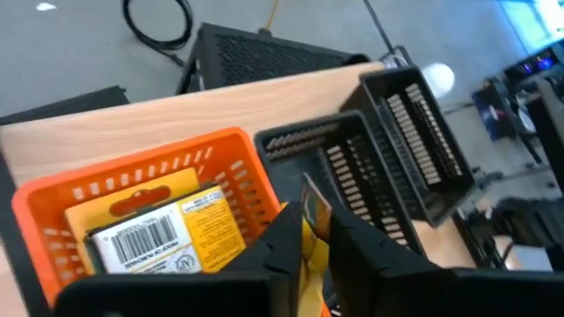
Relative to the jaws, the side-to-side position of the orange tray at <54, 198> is 11.4 centimeters left.
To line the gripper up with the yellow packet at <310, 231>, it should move 0.1 centimeters left and 0.3 centimeters down.
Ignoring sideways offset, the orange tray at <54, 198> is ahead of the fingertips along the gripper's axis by 1.7 centimeters.
